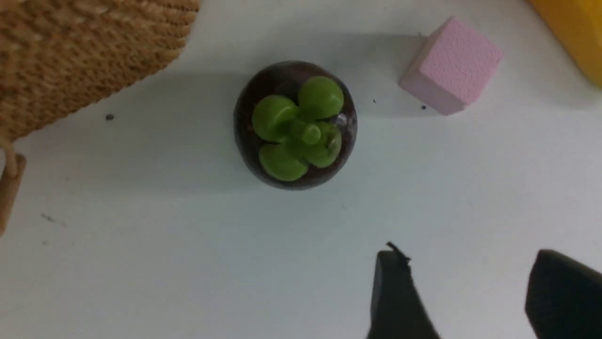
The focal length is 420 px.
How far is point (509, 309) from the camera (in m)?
0.256
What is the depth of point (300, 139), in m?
0.177
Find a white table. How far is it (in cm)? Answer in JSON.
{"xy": [188, 263], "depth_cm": 23.2}
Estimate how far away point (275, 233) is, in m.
0.240
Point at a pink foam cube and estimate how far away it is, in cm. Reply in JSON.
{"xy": [451, 66], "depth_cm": 22.3}
